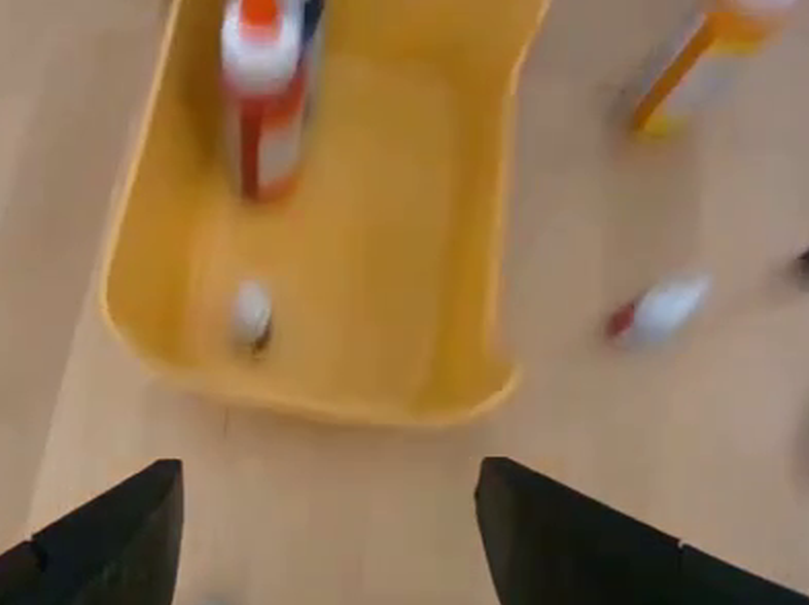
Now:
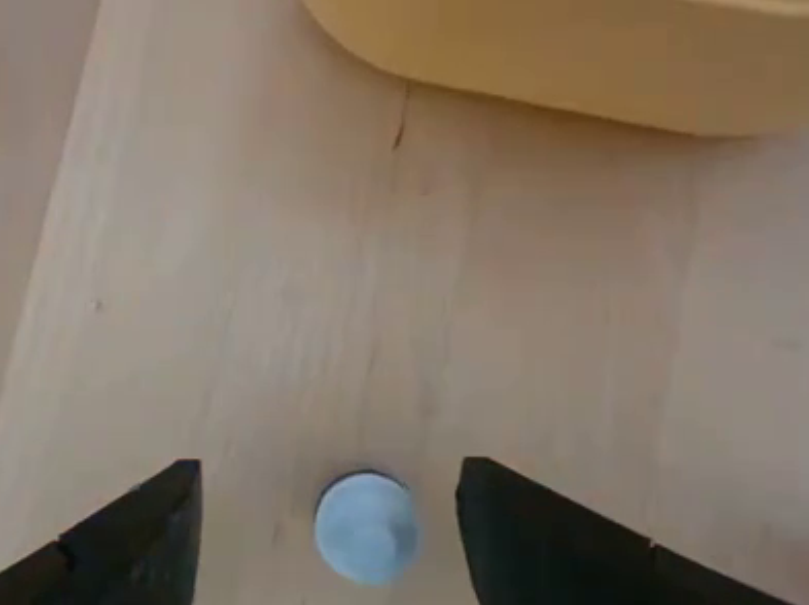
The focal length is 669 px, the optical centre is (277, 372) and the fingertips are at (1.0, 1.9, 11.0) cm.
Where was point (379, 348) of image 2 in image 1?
[217, 546]
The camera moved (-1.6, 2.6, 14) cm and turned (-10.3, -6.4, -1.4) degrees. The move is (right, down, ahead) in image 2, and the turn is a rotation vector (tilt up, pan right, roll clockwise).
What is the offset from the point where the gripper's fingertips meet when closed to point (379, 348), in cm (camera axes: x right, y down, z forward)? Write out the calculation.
Match in image 1: (217, 546)
Lens distortion: small
Without the rotation = (217, 546) rotated by (10.3, 6.4, 1.4) degrees = (290, 421)
Parallax in x = 290 − 379 = -89 px
Pixels from centre = 290 − 277 = 13 px
Depth = (focal length × move right − pixels from centre × move ahead) / parallax = (669 × (-1.6) − 13 × 14) / (-89) = (-1070.4 − 182) / (-89) = -1252.4 / (-89) = 14.1 cm
Right of the camera = (x − centre x) × depth / focal length = (379 − 277) × 14.1 / 669 = 2.1 cm
Down from the camera = (y − centre y) × depth / focal length = (348 − 372) × 14.1 / 669 = -0.5 cm
Offset = (right, down, depth) − fingertips = (2.1, -0.5, 14.1) − (1.0, 1.9, 11.0) = (1.1, -2.4, 3.1) cm
Between the fingers? no
